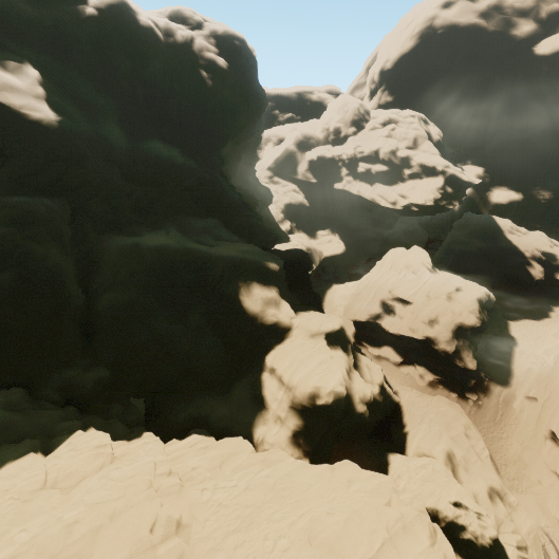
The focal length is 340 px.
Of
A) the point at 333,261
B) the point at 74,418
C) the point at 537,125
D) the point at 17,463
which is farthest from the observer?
the point at 537,125

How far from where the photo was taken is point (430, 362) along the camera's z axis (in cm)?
3559

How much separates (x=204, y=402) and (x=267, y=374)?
4620 mm

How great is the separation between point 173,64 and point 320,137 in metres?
38.4

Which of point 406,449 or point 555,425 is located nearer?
point 406,449

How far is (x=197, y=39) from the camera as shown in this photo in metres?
38.0

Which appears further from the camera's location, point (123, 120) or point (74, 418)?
point (123, 120)

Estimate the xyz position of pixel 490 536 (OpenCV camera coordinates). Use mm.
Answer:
(11685, 14151, 17853)

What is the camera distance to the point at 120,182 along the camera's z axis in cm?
2884

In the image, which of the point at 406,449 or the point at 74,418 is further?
the point at 406,449

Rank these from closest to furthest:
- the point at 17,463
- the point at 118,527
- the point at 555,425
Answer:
1. the point at 118,527
2. the point at 17,463
3. the point at 555,425

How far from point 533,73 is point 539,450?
87.2 m

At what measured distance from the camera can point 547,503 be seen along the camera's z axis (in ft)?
79.7

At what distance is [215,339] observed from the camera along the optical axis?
25.3 metres

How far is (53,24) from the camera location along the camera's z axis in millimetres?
29367

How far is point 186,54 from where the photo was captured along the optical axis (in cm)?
3656

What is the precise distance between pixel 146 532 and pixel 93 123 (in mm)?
28348

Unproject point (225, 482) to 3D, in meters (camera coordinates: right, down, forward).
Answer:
(-2.36, 9.06, 15.20)

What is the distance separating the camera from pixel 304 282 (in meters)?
38.0

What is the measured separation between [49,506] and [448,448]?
891 inches

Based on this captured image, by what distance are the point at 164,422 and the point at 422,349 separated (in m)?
27.4

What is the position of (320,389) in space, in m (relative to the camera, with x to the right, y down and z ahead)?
(2.64, 6.88, 21.00)

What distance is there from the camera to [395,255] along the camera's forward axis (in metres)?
45.1
